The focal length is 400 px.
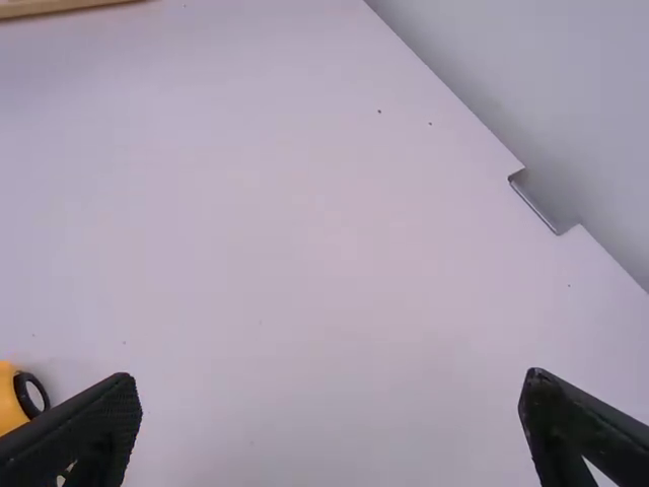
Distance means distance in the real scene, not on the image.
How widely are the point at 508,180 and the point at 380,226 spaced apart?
5.40 inches

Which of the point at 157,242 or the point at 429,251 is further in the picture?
the point at 429,251

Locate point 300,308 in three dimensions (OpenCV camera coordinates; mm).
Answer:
(-16, 39, 253)

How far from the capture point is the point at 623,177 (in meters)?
0.311

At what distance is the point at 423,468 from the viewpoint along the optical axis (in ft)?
0.723

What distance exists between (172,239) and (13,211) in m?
0.101

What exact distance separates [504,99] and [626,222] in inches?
5.90

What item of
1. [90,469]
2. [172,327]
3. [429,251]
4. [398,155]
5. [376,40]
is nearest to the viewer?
[90,469]

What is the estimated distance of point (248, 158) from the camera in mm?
305

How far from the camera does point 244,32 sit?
1.237 ft

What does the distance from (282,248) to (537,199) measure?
0.851 feet

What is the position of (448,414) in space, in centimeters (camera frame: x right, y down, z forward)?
(7.4, 10.0, 23.7)

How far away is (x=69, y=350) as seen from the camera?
219 mm

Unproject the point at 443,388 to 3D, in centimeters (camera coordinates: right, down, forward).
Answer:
(7.3, 8.6, 24.4)

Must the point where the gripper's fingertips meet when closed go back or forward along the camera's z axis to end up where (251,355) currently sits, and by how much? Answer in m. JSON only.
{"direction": "forward", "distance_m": 0.139}

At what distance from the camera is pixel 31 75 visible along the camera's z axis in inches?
12.11

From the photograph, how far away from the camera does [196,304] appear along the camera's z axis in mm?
243

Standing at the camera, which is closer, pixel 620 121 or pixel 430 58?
pixel 620 121

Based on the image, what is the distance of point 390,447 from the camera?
22.3cm

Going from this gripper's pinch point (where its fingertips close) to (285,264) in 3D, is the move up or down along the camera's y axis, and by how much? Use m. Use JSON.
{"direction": "up", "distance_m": 0.024}

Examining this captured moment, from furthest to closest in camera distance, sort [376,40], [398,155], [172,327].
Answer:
[376,40] > [398,155] > [172,327]

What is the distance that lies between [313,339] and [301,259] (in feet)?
0.182

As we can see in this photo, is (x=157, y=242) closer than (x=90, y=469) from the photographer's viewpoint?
No

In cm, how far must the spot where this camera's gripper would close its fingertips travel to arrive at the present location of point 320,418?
14.3

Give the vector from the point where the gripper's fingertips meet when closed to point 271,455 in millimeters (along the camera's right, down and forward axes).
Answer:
(-30, 75, 116)

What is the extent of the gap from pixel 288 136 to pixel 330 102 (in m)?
0.057

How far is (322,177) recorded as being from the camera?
0.308 m
